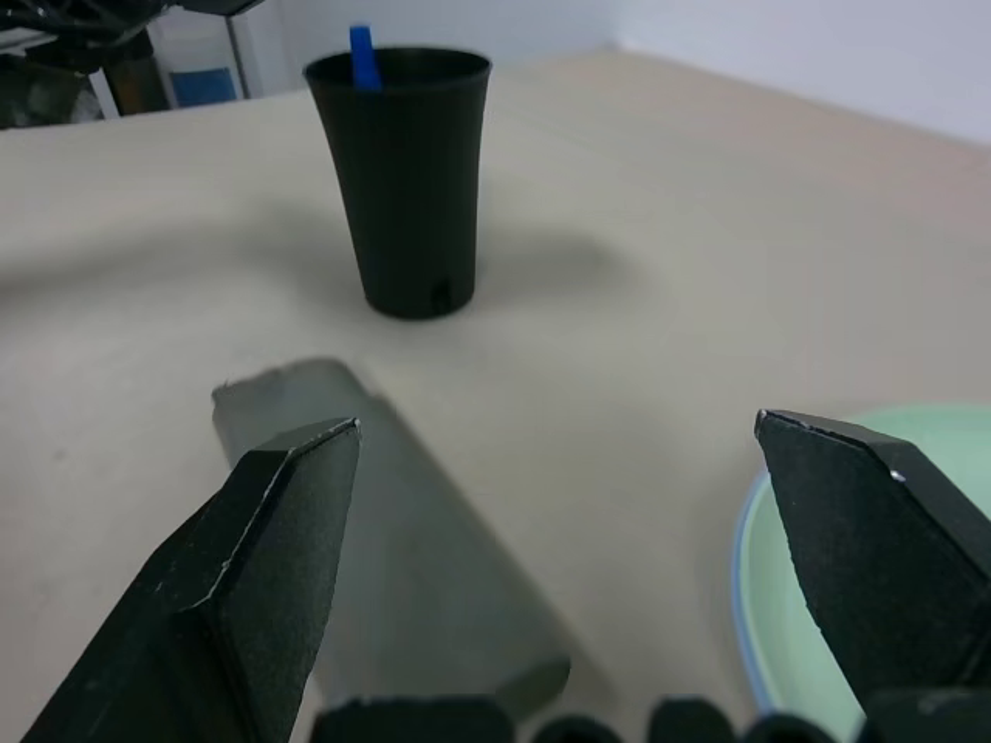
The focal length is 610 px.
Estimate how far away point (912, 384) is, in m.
0.269
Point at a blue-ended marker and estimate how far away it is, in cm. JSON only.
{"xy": [363, 53], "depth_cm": 27.2}
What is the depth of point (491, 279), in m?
0.334
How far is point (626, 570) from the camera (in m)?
0.191
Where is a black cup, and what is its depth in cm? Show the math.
Location: (418, 277)
Edge pixels: (397, 48), (397, 316)
Apparent size = 316 - 48 = 268 px
Real size ≈ 12.8 cm
Distance from the camera = focal length × real size / apparent size = 610 × 12.8 / 268 = 29.1 cm
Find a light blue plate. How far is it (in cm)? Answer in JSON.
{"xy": [793, 672], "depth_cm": 16.0}
